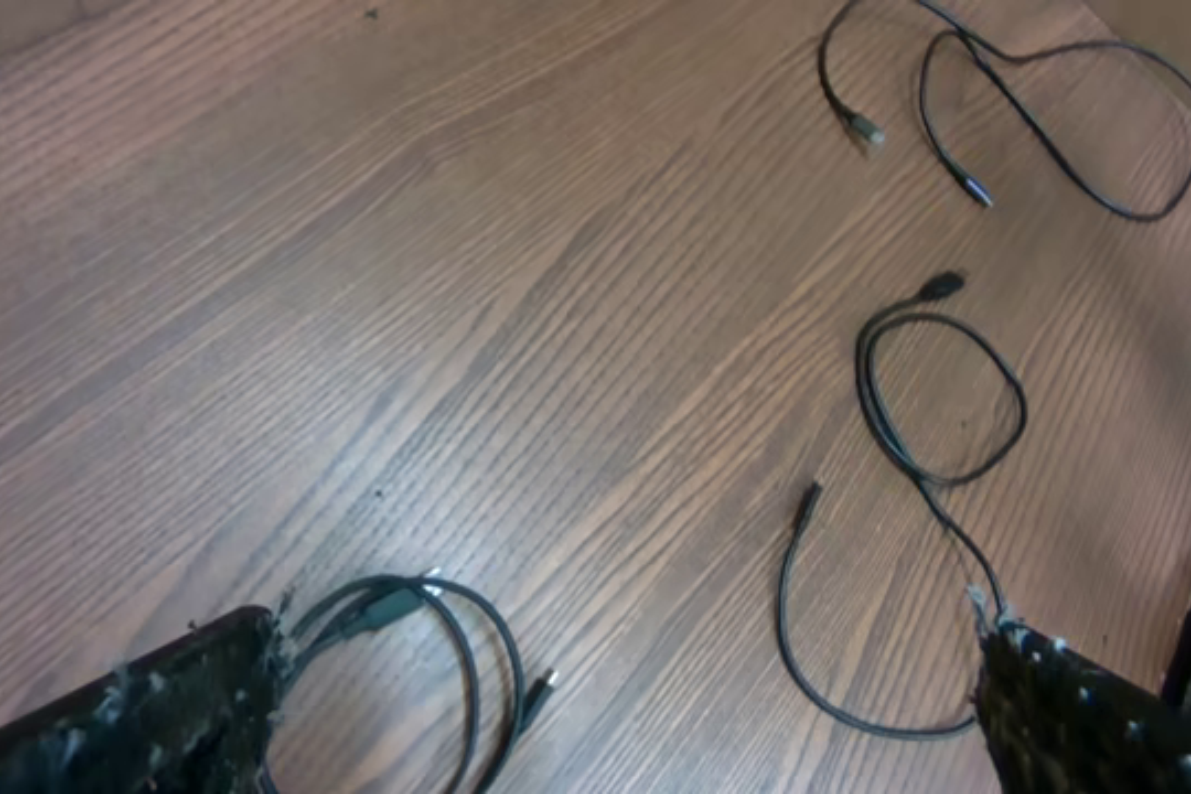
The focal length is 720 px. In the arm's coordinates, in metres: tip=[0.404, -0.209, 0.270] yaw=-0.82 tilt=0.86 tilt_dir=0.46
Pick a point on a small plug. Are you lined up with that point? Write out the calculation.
Small plug: at (541, 687)
Going straight down, the gripper lands at: (451, 659)
Offset right in the picture ≈ 0.042 m
Offset up in the picture ≈ -0.012 m
Picture right, in the arm's axes = (cos(yaw), sin(yaw)) = (cos(-0.82), sin(-0.82)) = (0.682, -0.731)
Picture up, in the arm's axes = (-sin(yaw), cos(yaw)) = (0.731, 0.682)
Move = offset right × picture right + offset up × picture up = 0.042 × (0.682, -0.731) + (-0.012) × (0.731, 0.682) = (0.020, -0.039) m
Target = tip + move = (0.404, -0.209) + (0.020, -0.039) = (0.424, -0.248) m
Distance to move = √(0.020² + (-0.039)²) = 0.044 m
Lined up (within 0.02 m)? 0.044 ≥ 0.02, so no
